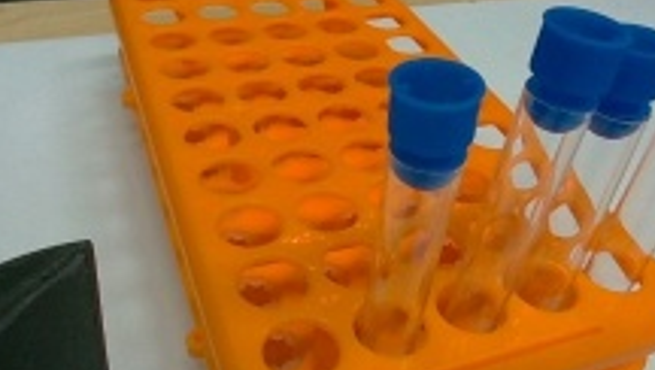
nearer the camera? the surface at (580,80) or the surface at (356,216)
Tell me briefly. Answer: The surface at (580,80) is nearer.
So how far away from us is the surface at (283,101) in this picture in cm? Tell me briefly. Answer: Looks like 23.5 cm.
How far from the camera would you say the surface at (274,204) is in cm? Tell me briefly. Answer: It's about 19.1 cm away.
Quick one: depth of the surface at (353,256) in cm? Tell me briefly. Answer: 17.9 cm from the camera.
